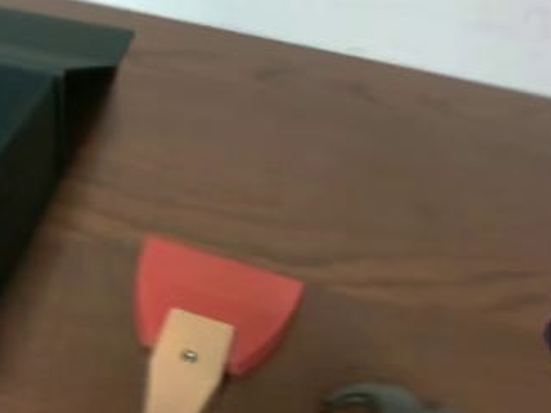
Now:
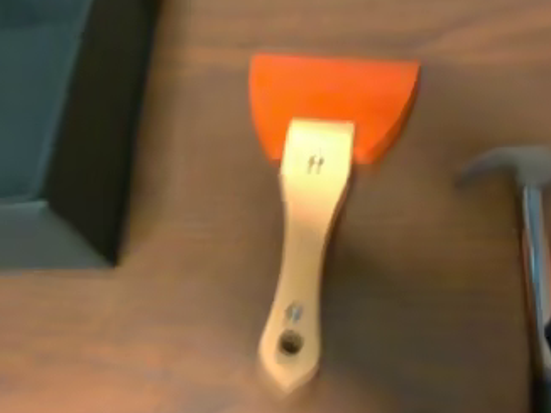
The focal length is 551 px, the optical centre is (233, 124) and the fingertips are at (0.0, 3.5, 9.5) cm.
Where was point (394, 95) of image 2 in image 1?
[276, 309]
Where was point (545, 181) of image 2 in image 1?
out of view
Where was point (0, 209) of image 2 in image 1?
out of view
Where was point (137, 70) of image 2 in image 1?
[28, 220]
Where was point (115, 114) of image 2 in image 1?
out of view
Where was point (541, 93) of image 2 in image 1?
[408, 339]
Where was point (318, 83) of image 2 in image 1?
[206, 279]
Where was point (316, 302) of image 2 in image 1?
out of view
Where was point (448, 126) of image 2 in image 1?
[322, 350]
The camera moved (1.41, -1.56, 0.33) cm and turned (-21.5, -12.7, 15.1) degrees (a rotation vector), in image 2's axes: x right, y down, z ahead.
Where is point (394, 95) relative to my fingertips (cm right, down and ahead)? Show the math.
Same point in image 1: (276, 309)
Lens distortion: small
Without the rotation = (276, 309) rotated by (21.5, 12.7, -15.1) degrees = (418, 67)
Shift in y = 67 - 95 = -28 px
Pixels from centre = 67 - 124 = -57 px
Depth = (focal length * move down - pixels from centre * move ahead) / shift = (551 * (-1.56) - (-57) * 0.33) / (-28) = (-859.56 - (-18.81)) / (-28) = -840.75 / (-28) = 30.0 cm
Right of the camera = (x - centre x) * depth / focal length = (394 - 233) * 30.0 / 551 = 8.8 cm
Down from the camera = (y - centre y) * depth / focal length = (95 - 124) * 30.0 / 551 = -1.6 cm
From the fingertips = (right, down, depth) - fingertips = (8.8, -1.6, 30.0) - (0.0, 3.5, 9.5) = (8.8, -5.1, 20.5) cm
Is that point where the fingertips would close? no
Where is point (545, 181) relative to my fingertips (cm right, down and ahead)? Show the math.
Same point in image 1: out of view, so can't triangulate
Depth by eye ~ 25.4 cm
Right of the camera = (x - centre x) * depth / focal length = (545 - 233) * 25.4 / 551 = 14.4 cm
Down from the camera = (y - centre y) * depth / focal length = (181 - 124) * 25.4 / 551 = 2.6 cm
From the fingertips = (right, down, depth) - fingertips = (14.4, 2.6, 25.4) - (0.0, 3.5, 9.5) = (14.4, -0.9, 15.9) cm
Is that point where the fingertips would close? no
